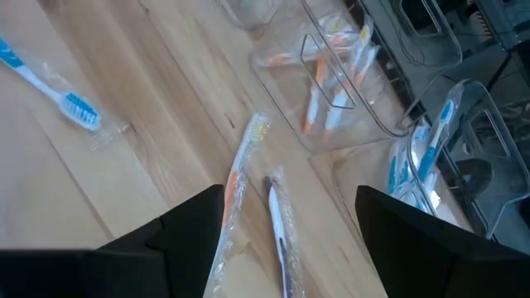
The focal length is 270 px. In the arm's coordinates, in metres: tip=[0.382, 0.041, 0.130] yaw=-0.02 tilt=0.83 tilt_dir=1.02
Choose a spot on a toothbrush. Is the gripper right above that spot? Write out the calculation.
Toothbrush: pixel (76, 108)
Where the gripper would land: (192, 220)
Error right in the image ≈ -0.096 m
Error up in the image ≈ 0.071 m
Image right, in the arm's axes = (cos(yaw), sin(yaw)) = (cos(-0.02), sin(-0.02)) = (1.000, -0.020)
Image up, in the arm's axes = (-sin(yaw), cos(yaw)) = (0.020, 1.000)
Move = error right × image right + error up × image up = -0.096 × (1.000, -0.020) + 0.071 × (0.020, 1.000) = (-0.095, 0.073) m
New position = tip + move = (0.382, 0.041) + (-0.095, 0.073) = (0.287, 0.114) m
Length of the move = √((-0.095)² + 0.073²) = 0.120 m
Lined up (within 0.02 m)? 0.120 ≥ 0.02, so no
